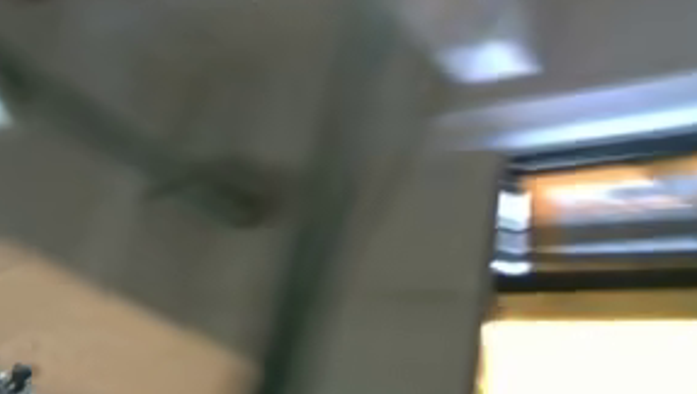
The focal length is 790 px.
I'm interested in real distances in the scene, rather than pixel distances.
distance from the point at 265,203 to the point at 178,392 is roughly 10.3 feet
Relative to the camera, the point at 265,203 sits at a depth of 14.4 feet.
Of the point at 35,110 and the point at 409,244, the one farther from the camera is the point at 35,110.
